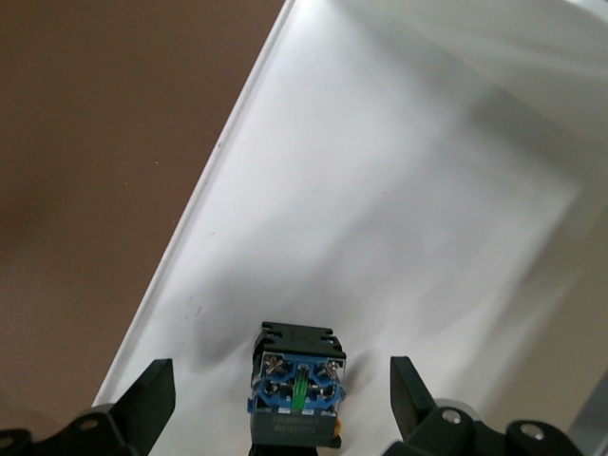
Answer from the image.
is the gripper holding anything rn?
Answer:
No, the jaws are open and there's a gap on each side of the part between them.
Measure point (264, 296) to point (428, 23), straight line. Report lengths in mm. No need to be exact.
Answer:
132 millimeters
Distance of the spot seen at (380, 209) from camera < 100 millimeters?
Answer:
nope
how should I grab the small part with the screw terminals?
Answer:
Grip the sides gently, avoid the terminals.
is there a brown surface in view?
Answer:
Yes, there's a plain brown surface on the left.
Estimate, in the real 3D scene, the distance from the spot seen at (380, 209) to the spot seen at (298, 395). Report lengths in mm. No need to be exact.
Answer:
85 millimeters
